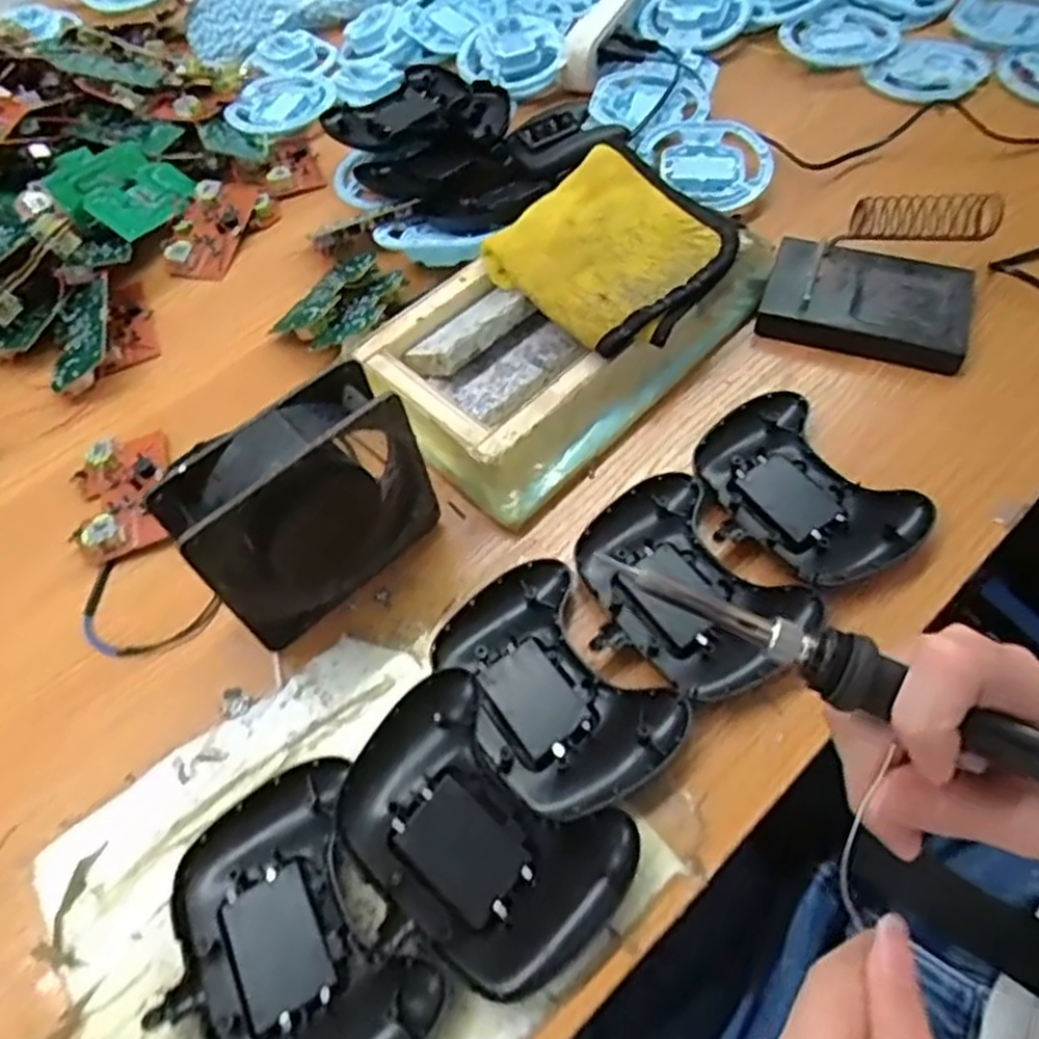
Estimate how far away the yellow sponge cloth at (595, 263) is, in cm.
52.6
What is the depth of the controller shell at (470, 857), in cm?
34.4
